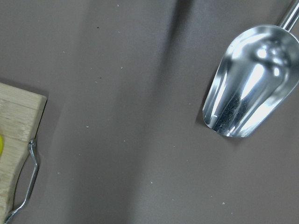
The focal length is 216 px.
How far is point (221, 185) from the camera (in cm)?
30.0
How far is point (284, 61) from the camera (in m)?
0.27
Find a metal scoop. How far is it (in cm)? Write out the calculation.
Pixel: (247, 83)
Edges: (231, 42), (287, 96)
Span in pixels = √((287 - 231)² + (96 - 42)²) = 78 px
True span ≈ 9.9 cm
Depth = focal length · true span / span in pixels = 216 · 9.9 / 78 = 27.4 cm
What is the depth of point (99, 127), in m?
0.30
